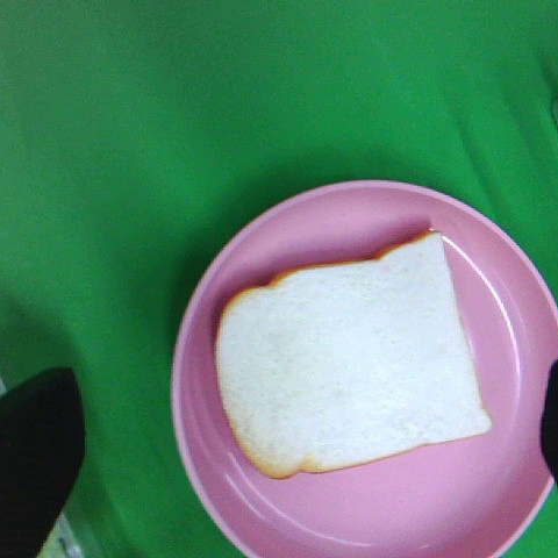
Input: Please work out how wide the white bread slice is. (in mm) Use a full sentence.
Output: The breadth of the white bread slice is about 129 mm.
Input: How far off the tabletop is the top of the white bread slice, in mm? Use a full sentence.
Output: Measured up from the tabletop, the highest point of the white bread slice is at 29 mm.
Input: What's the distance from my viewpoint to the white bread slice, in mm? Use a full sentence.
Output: The white bread slice has a depth from the camera of 289 mm.
